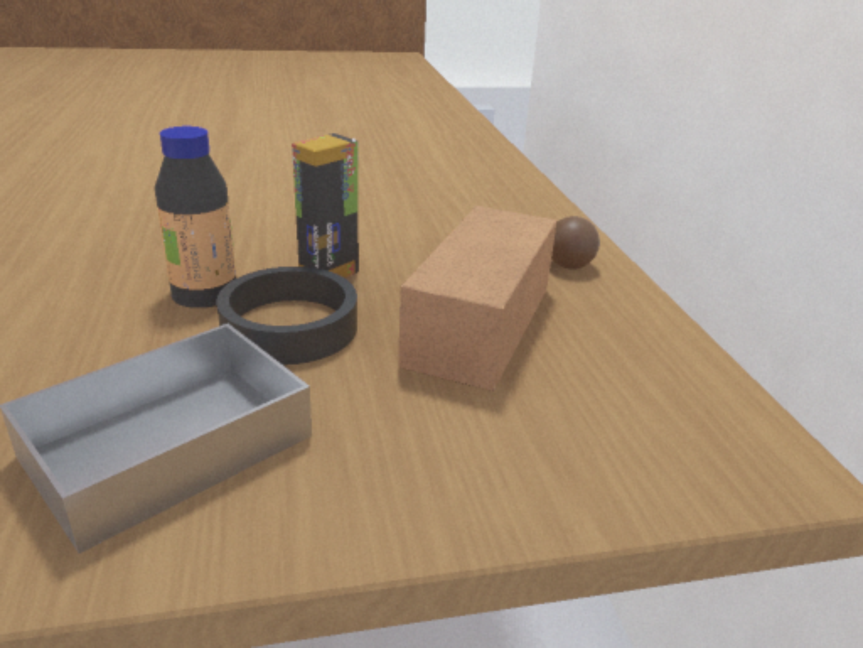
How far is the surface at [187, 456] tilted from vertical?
0 degrees
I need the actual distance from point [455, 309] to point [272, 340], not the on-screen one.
11.6cm
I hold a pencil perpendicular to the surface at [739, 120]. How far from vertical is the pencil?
90 degrees
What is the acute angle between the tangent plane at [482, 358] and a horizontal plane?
90 degrees
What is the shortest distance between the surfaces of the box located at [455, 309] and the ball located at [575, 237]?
3.0cm
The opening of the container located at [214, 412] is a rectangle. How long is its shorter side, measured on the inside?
7.8cm
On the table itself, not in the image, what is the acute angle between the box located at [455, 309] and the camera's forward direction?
19 degrees
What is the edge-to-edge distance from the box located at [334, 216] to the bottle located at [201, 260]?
4.7cm
